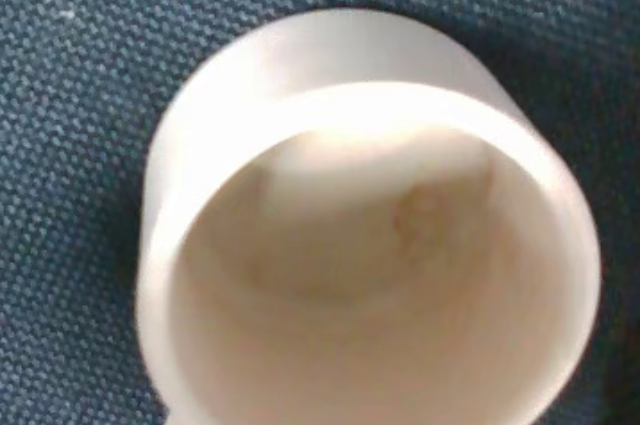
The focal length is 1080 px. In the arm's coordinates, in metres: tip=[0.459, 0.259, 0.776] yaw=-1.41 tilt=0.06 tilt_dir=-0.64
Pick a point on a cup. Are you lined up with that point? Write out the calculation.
Cup: pixel (369, 281)
Going straight down, the gripper lands at: (241, 265)
Offset right in the image ≈ 0.018 m
Offset up in the image ≈ -0.005 m
Image right, in the arm's axes = (cos(yaw), sin(yaw)) = (cos(-1.41), sin(-1.41)) = (0.160, -0.987)
Image up, in the arm's axes = (-sin(yaw), cos(yaw)) = (0.987, 0.160)
Move = offset right × image right + offset up × image up = 0.018 × (0.160, -0.987) + (-0.005) × (0.987, 0.160) = (-0.002, -0.019) m
Goal = tip + move = (0.459, 0.259) + (-0.002, -0.019) = (0.457, 0.240) m
Length of the move = √((-0.002)² + (-0.019)²) = 0.019 m
Lined up (within 0.02 m)? 0.019 < 0.02, so yes
